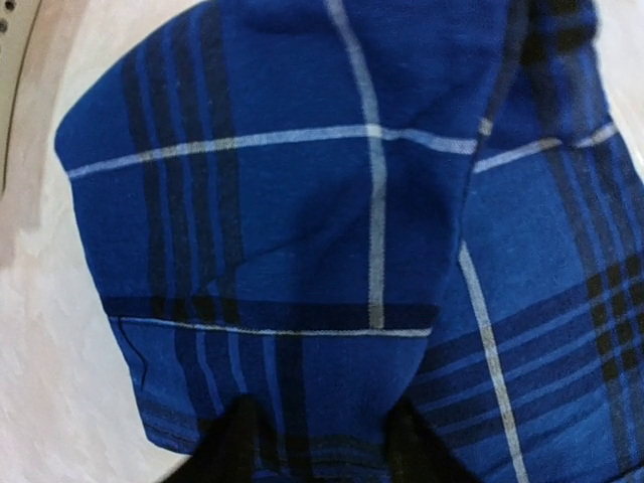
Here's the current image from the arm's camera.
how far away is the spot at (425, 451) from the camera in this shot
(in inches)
2.4

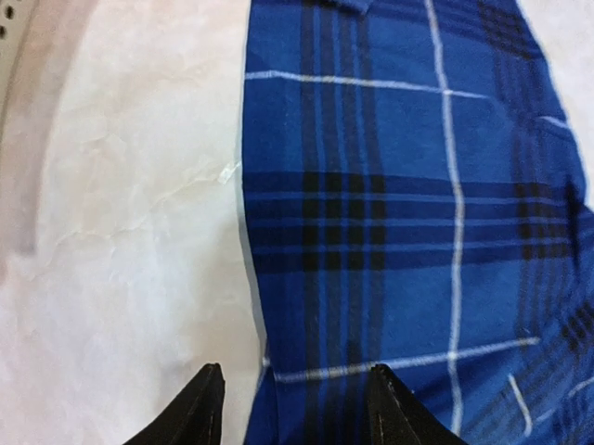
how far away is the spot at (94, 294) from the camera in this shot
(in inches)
4.7

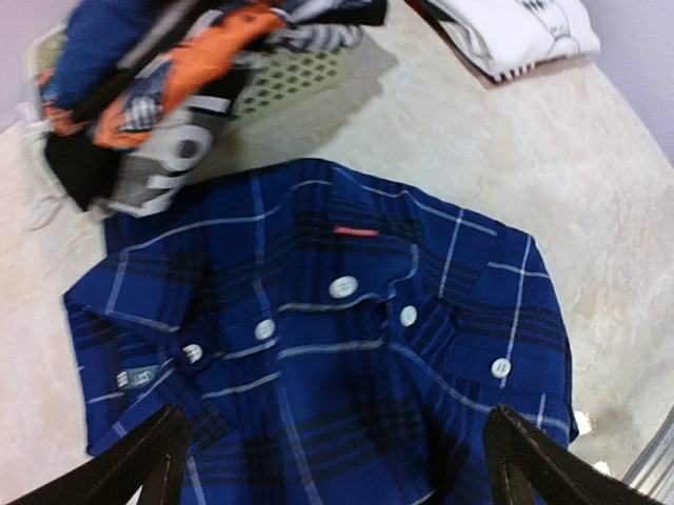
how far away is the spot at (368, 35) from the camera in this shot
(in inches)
14.6

